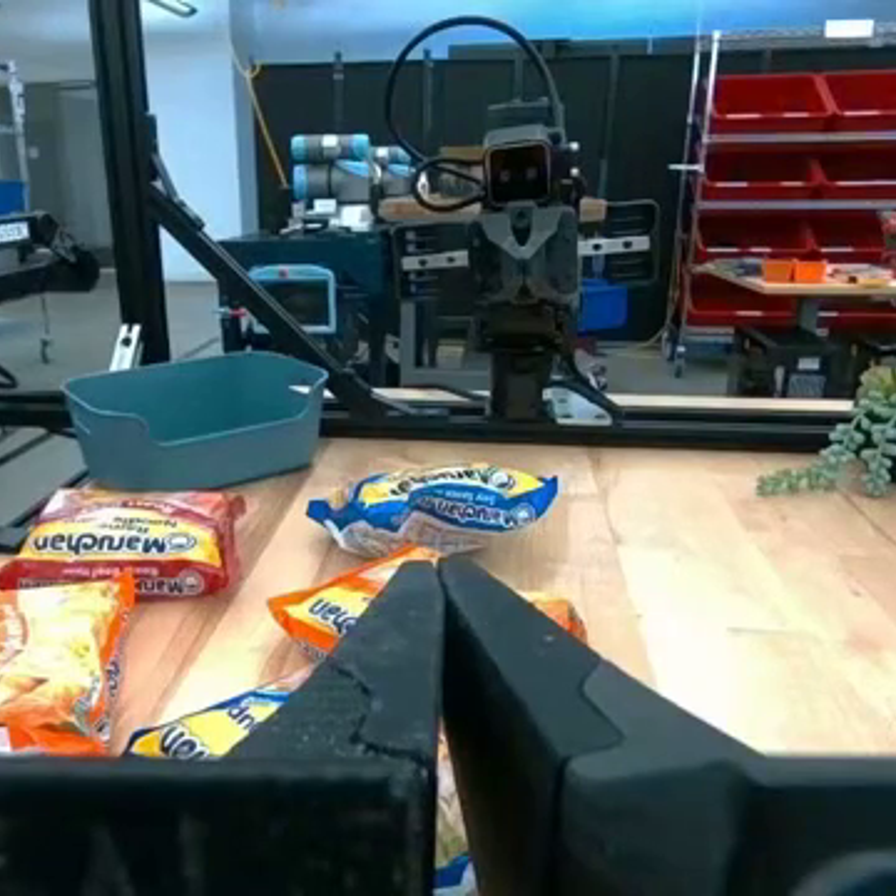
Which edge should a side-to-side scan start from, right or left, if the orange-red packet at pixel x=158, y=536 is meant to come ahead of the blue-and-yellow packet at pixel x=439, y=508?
left
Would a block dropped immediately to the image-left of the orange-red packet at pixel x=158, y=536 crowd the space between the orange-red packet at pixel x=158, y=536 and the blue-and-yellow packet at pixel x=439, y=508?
no
